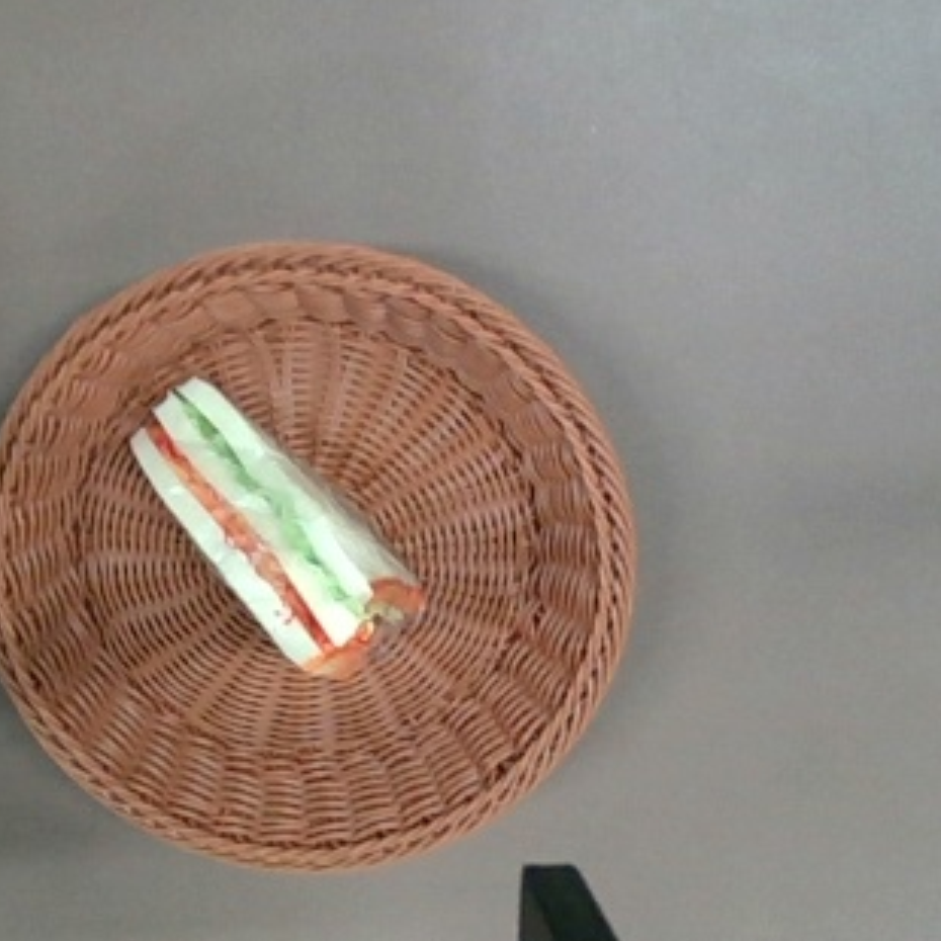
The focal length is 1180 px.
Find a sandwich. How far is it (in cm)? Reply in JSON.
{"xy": [274, 526], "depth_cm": 48.6}
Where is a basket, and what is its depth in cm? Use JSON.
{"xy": [508, 663], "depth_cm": 57.5}
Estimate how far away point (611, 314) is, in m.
0.549
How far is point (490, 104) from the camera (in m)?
0.527
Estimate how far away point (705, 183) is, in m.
0.533
